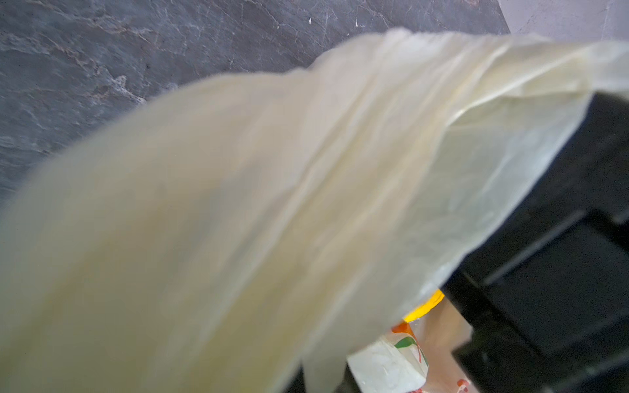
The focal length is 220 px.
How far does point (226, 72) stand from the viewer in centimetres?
15.4

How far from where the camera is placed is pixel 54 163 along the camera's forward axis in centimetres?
11.1

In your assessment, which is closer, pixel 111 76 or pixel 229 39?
pixel 111 76

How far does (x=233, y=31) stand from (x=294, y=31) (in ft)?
0.16

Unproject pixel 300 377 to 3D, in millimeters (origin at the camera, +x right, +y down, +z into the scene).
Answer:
(-4, 49, 61)

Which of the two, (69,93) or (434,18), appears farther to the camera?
(434,18)

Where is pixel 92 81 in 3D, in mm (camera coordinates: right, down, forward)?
(-121, -54, 120)

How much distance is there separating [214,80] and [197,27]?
0.03m

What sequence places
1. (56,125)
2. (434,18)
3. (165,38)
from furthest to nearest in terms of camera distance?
(434,18)
(165,38)
(56,125)

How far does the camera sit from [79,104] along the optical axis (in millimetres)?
118

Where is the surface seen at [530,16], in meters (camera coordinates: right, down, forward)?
(0.379, -0.279, 0.384)

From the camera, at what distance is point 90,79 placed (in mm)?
120

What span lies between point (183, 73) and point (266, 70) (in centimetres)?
5.6

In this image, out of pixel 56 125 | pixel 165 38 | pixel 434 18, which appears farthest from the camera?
pixel 434 18

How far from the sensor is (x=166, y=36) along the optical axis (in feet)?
0.45

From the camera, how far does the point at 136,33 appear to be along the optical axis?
5.14 inches

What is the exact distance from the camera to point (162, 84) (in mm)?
136

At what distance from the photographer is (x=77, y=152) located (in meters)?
0.12

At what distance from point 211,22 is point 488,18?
1.408 feet

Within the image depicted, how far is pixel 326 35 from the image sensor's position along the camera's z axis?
0.642 feet

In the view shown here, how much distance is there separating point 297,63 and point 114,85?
12.2 centimetres

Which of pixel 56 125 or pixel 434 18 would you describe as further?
pixel 434 18

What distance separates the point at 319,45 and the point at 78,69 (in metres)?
0.16
